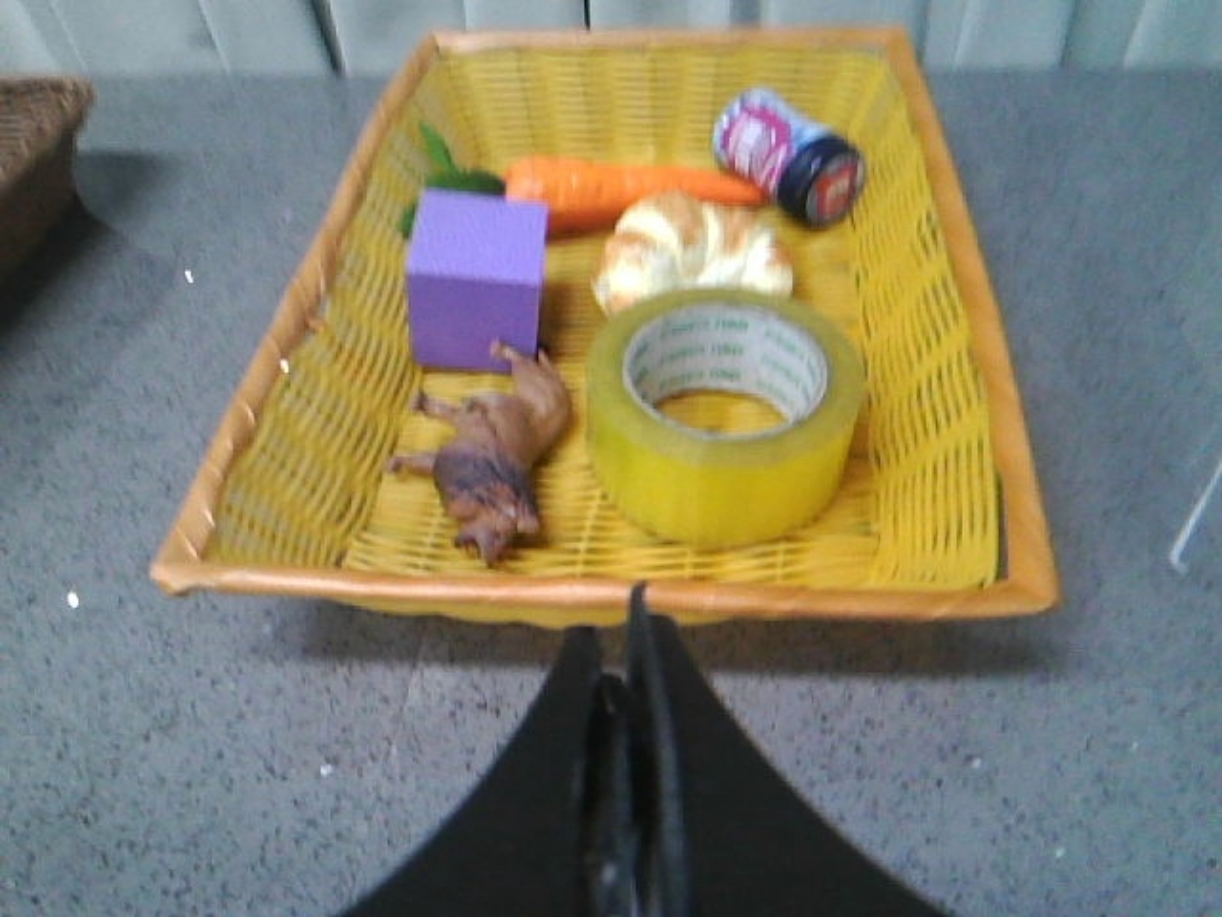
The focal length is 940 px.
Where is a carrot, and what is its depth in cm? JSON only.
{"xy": [613, 182], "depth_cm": 50.7}
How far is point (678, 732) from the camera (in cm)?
8.5
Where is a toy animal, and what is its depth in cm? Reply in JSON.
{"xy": [495, 461], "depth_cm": 37.0}
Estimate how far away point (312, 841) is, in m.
0.31
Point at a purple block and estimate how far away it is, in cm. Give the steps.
Pixel: (476, 276)
Edges: (467, 369), (481, 194)
Span in pixels = √((481 - 467)² + (369 - 194)²) = 176 px
Actual span ≈ 8.3 cm
Distance from the camera = focal length · actual span / span in pixels = 940 · 8.3 / 176 = 44.3 cm
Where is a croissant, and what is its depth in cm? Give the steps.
Pixel: (692, 249)
Edges: (603, 258), (777, 240)
Span in pixels = √((777 - 603)² + (258 - 240)²) = 175 px
Actual span ≈ 8.8 cm
Distance from the camera = focal length · actual span / span in pixels = 940 · 8.8 / 175 = 47.3 cm
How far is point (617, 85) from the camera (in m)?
0.56
